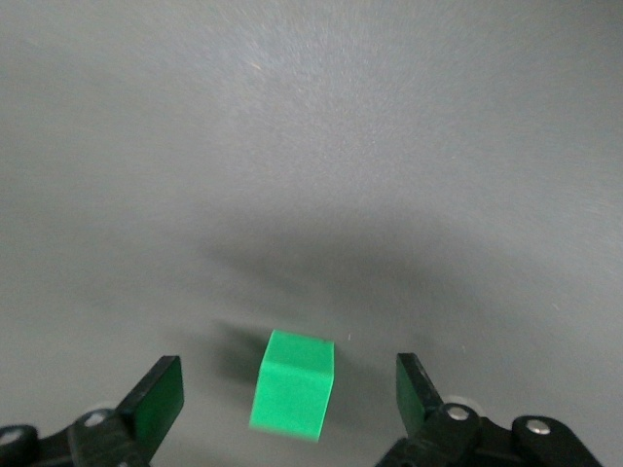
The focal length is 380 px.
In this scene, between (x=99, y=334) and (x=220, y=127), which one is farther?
(x=99, y=334)

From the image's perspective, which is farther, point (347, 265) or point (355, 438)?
point (355, 438)

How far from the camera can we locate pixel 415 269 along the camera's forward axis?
0.19 m

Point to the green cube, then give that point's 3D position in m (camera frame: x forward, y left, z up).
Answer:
(292, 385), at (0.169, 0.010, -0.066)

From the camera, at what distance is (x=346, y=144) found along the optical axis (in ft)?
0.59

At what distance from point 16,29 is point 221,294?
0.16 m

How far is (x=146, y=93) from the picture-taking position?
0.18 meters

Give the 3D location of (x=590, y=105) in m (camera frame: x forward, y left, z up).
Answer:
(0.171, -0.126, 0.060)

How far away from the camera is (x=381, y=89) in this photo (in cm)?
17.3

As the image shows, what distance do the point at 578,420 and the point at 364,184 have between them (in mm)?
175

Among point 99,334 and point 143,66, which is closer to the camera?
point 143,66

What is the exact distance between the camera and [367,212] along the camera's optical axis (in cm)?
18.6

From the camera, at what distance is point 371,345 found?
0.658 ft

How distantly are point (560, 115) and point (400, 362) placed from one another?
0.14 metres

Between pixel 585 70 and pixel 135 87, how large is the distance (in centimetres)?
20.7

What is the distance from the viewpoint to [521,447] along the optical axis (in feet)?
0.31

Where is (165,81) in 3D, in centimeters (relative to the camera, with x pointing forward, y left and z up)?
(17.7, 7.0, 7.4)

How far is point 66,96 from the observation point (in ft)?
0.59
